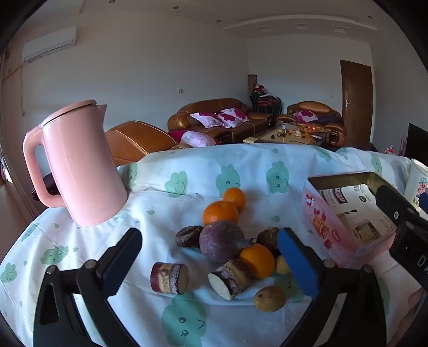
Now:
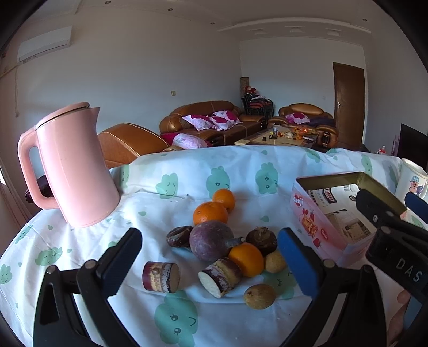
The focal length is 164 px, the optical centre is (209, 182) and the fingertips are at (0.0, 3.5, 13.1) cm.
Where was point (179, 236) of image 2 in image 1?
[189, 236]
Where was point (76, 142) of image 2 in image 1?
[82, 140]
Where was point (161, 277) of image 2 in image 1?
[169, 278]
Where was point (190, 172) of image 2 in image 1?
[199, 170]
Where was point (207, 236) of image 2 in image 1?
[218, 237]
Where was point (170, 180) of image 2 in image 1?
[179, 178]
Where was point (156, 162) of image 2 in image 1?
[165, 160]
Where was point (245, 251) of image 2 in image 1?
[256, 252]
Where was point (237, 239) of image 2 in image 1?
[248, 240]
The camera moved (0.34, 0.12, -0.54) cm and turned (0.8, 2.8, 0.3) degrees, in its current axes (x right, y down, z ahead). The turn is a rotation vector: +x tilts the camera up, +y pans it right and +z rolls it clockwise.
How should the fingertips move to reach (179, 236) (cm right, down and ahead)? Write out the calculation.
Match in image 1: (189, 236)
Lens distortion: small
Without the rotation = (189, 236) rotated by (-0.8, -2.8, -0.3) degrees = (181, 239)
Parallax in y = 239 − 236 = 3 px, too small to triangulate
Depth by eye ≈ 17.9 cm
Right of the camera ≈ -3.4 cm
Down from the camera ≈ 6.2 cm
Offset = (right, down, depth) − fingertips = (-3.4, 6.2, 17.9) − (0.0, 3.5, 13.1) = (-3.4, 2.7, 4.8) cm
Would the fingertips close on that exact spot? no
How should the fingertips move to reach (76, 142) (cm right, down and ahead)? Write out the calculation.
Match in image 1: (82, 140)
Lens distortion: too large to triangulate
Depth by eye ≈ 19.6 cm
Right of the camera ≈ -21.8 cm
Down from the camera ≈ -6.5 cm
Offset = (right, down, depth) − fingertips = (-21.8, -6.5, 19.6) − (0.0, 3.5, 13.1) = (-21.8, -10.0, 6.5) cm
Would the fingertips close on that exact spot? no
